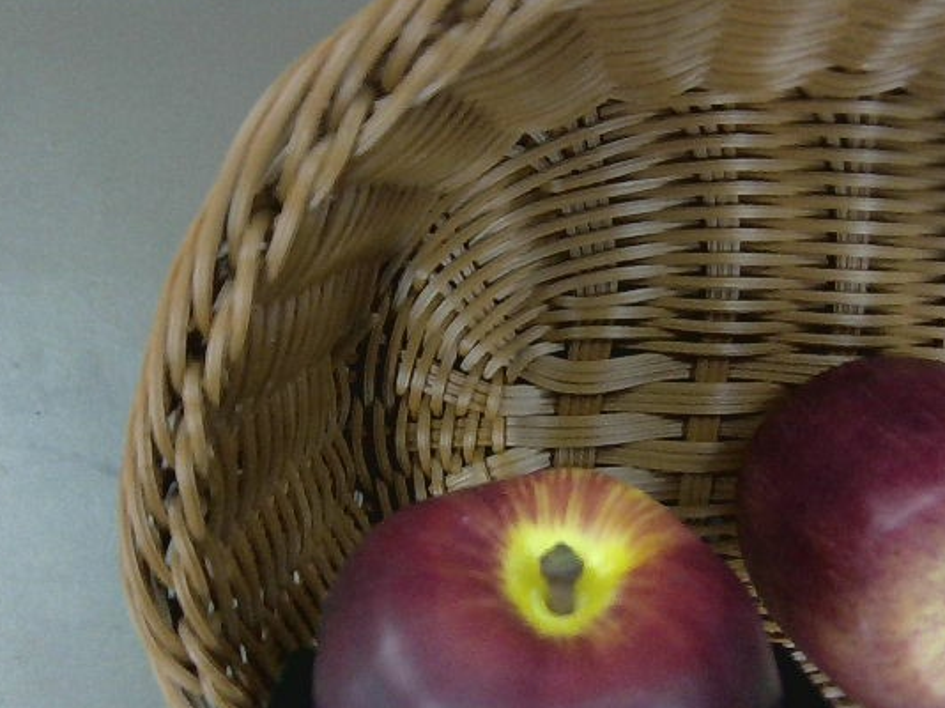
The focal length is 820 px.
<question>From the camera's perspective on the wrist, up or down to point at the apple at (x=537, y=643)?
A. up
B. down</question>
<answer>A.</answer>
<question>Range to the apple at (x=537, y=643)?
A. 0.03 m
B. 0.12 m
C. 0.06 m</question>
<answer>B.</answer>
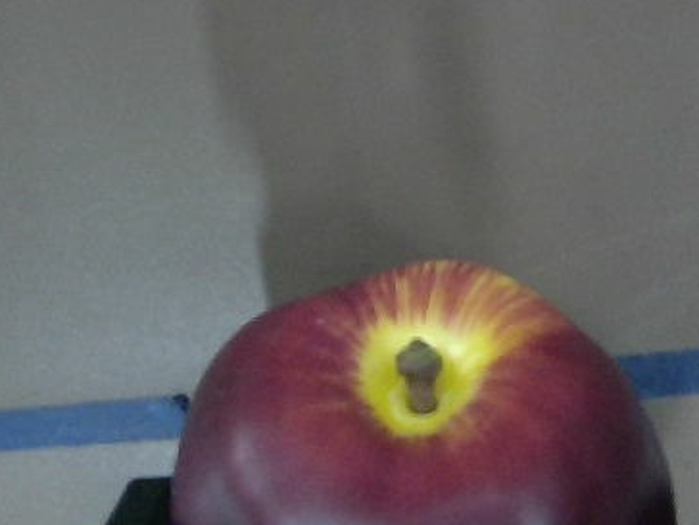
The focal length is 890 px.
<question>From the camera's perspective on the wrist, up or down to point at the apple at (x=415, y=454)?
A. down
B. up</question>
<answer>B.</answer>
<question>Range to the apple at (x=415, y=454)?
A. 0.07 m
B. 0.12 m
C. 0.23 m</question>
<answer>B.</answer>
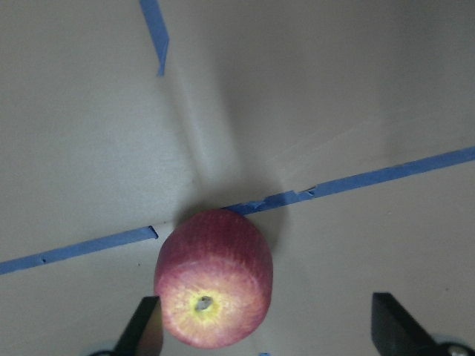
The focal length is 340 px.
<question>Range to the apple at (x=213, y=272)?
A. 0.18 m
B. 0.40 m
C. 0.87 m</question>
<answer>A.</answer>
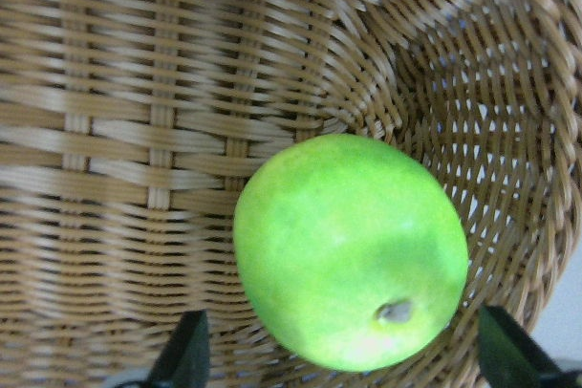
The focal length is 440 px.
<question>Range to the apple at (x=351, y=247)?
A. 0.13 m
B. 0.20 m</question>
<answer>A.</answer>
